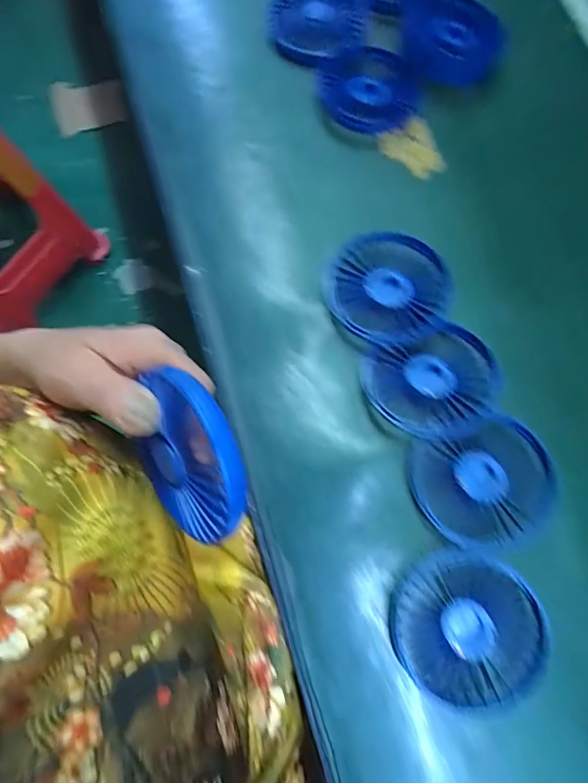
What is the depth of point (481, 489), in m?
0.263
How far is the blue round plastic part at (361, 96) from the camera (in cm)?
35.4
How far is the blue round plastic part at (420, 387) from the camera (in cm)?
28.5
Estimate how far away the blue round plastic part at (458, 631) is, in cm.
25.0
